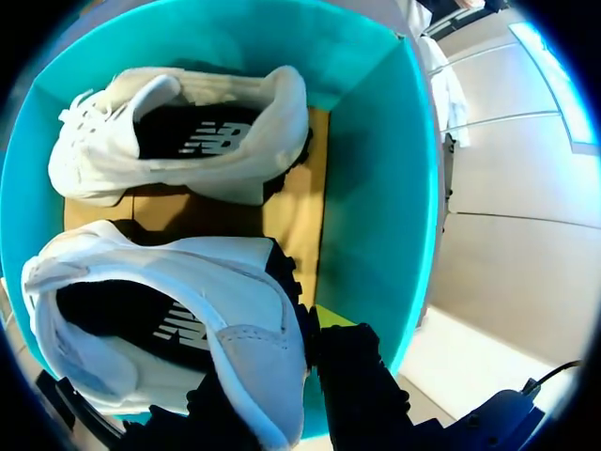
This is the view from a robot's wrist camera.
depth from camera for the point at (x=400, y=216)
10.4 cm

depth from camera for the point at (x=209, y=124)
13.5 cm

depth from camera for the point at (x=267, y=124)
7.9 cm

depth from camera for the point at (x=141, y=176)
8.7 cm

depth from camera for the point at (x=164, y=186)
16.6 cm

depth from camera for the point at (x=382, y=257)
11.8 cm

